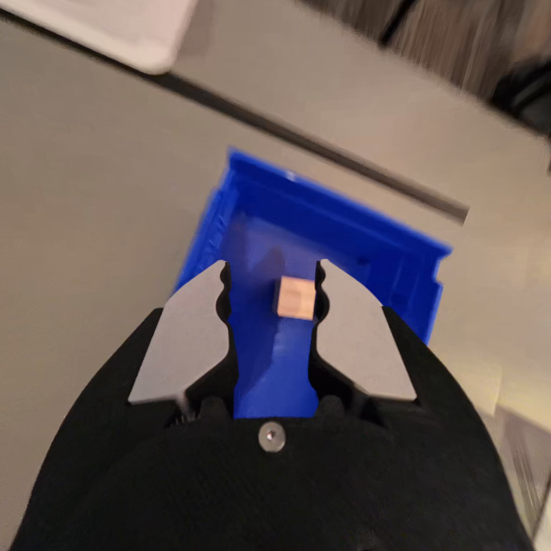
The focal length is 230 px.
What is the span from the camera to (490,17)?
1.263m

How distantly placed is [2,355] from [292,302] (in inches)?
11.69

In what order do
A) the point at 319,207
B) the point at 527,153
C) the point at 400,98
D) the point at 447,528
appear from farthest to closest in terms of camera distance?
the point at 527,153 > the point at 400,98 > the point at 319,207 > the point at 447,528

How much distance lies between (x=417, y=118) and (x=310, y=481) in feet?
1.423

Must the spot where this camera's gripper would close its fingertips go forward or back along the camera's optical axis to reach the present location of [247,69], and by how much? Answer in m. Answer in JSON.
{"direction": "forward", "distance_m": 0.141}

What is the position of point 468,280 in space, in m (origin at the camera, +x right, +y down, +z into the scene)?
(0.280, 0.007, 0.335)

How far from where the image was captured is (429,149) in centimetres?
33.1

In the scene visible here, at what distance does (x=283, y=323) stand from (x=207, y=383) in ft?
0.721

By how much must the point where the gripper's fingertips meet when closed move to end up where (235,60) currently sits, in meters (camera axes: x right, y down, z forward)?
(-0.048, -0.259, 0.139)

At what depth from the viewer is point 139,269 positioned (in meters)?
0.259

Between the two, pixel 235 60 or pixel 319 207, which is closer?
pixel 319 207

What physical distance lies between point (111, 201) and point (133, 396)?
0.267 meters

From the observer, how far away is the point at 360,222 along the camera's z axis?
0.709 ft

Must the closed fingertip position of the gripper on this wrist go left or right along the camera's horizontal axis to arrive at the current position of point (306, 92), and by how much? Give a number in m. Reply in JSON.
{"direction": "right", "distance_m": 0.042}

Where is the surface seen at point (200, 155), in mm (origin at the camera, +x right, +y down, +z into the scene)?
(-89, -143, 275)

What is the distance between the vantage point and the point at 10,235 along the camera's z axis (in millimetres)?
238

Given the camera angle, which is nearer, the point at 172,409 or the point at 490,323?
the point at 172,409

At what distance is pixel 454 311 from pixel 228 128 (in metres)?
0.390

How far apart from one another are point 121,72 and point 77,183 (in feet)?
0.450

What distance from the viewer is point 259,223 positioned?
28.2 centimetres

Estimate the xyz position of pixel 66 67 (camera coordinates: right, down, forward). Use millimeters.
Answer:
(-227, -226, 251)

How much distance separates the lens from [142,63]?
0.856ft

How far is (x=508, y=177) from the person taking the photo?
35.4 cm

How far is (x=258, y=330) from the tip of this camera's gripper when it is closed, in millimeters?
151

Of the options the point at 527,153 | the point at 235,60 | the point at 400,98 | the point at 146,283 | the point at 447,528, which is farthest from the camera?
the point at 527,153

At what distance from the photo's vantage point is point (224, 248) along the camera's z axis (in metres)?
0.273

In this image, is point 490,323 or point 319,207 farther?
point 490,323
